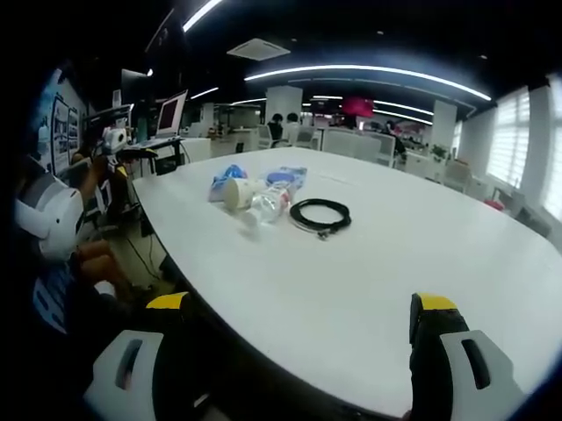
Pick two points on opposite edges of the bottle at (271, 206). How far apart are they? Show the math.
Actual size ≈ 6.1 cm
Edge pixels: (256, 195), (281, 214)
Apparent size = √((281 - 256)² + (214 - 195)²) = 31 px
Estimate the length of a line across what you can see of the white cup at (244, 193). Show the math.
Actual size ≈ 5.9 cm
Edge pixels: (244, 179), (244, 207)
Apparent size = 207 - 179 = 28 px
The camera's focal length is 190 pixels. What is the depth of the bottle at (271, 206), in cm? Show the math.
Depth = focal length × actual size / apparent size = 190 × 6.1 / 31 = 37.4 cm
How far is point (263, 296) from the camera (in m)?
0.210
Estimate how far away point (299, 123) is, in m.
3.384
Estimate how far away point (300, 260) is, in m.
0.276
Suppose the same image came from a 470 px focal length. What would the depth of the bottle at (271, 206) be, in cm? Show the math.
Depth = focal length × actual size / apparent size = 470 × 6.1 / 31 = 92.5 cm
